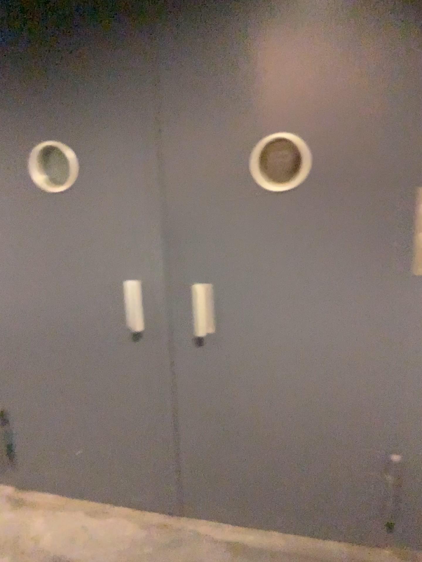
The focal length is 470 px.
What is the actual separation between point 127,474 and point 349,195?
1.57 m

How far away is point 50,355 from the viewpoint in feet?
6.90

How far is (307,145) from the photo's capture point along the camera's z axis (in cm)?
163

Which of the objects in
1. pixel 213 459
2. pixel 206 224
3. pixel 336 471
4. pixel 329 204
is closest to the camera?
pixel 329 204

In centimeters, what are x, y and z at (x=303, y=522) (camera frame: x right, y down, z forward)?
(39, 105, 201)

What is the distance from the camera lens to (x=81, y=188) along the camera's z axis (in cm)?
187

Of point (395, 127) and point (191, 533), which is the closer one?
point (395, 127)

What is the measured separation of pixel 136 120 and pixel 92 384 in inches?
44.9

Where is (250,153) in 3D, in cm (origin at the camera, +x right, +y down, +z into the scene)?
(14, -43, 166)

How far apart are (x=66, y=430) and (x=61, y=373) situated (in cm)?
29

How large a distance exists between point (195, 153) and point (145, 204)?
0.28 m

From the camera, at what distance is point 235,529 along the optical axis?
2035 mm

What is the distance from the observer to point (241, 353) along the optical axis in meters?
1.88

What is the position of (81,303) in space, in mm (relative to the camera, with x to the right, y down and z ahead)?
(-546, 119, 2012)

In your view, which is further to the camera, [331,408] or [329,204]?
[331,408]

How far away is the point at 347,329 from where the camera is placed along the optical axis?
5.72 feet

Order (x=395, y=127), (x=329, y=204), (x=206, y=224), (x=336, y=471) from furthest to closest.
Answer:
(x=336, y=471), (x=206, y=224), (x=329, y=204), (x=395, y=127)

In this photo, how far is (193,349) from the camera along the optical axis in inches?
76.0

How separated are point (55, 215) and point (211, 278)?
68 centimetres

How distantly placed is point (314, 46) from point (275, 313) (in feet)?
3.06

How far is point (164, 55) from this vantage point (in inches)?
65.2

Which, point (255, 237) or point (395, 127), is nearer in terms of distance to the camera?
point (395, 127)

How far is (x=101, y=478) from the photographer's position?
2229mm
